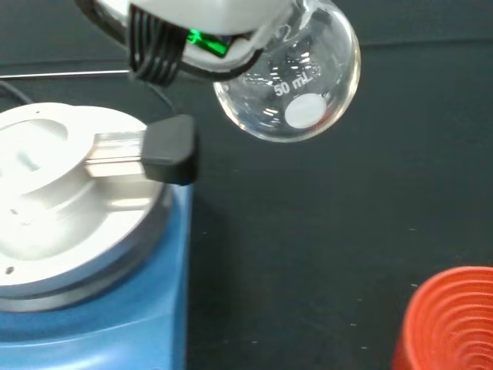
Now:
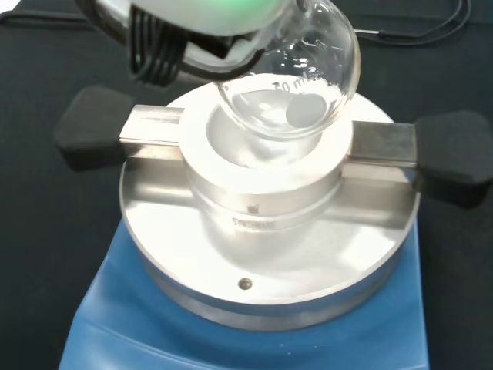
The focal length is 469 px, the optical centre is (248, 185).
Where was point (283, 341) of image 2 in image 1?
[62, 316]
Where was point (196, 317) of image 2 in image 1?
out of view
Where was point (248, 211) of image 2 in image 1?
[10, 214]
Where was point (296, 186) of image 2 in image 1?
[42, 187]
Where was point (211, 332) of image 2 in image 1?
[2, 322]
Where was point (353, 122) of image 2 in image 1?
[96, 134]
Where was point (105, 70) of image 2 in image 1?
out of view
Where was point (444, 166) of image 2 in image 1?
[156, 155]
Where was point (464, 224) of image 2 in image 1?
[255, 209]
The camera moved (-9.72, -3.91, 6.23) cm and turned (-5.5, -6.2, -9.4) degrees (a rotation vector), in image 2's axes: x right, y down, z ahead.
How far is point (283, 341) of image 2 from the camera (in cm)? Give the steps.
In image 1: (62, 316)
Lens distortion: small
Without the rotation = (62, 316) rotated by (5.5, 6.2, 9.4) degrees = (107, 239)
Disparity in x = 107 - 283 = -176 px
Pixels from centre = 107 - 248 = -141 px
Depth = (focal length * move right - pixels from centre * move ahead) / disparity = (469 * (-9.72) - (-141) * 6.23) / (-176) = (-4558.68 - (-878.43)) / (-176) = -3680.25 / (-176) = 20.9 cm
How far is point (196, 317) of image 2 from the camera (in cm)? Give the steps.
In image 1: out of view, so can't triangulate
Depth by eye: about 22.2 cm
